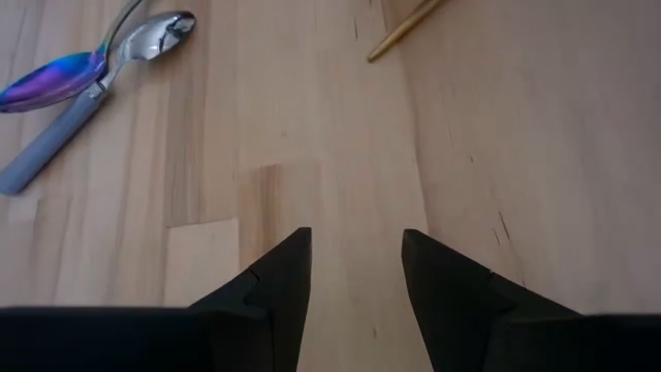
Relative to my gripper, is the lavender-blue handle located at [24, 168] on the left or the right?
left
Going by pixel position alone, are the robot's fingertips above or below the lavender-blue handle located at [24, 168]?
below
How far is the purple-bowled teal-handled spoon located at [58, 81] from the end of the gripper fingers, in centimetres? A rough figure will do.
roughly 22 cm
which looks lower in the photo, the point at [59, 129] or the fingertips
the fingertips
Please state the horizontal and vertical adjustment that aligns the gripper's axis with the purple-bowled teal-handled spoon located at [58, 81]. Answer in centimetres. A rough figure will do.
18 cm left, 5 cm up
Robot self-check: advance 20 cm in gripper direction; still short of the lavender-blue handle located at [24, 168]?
no
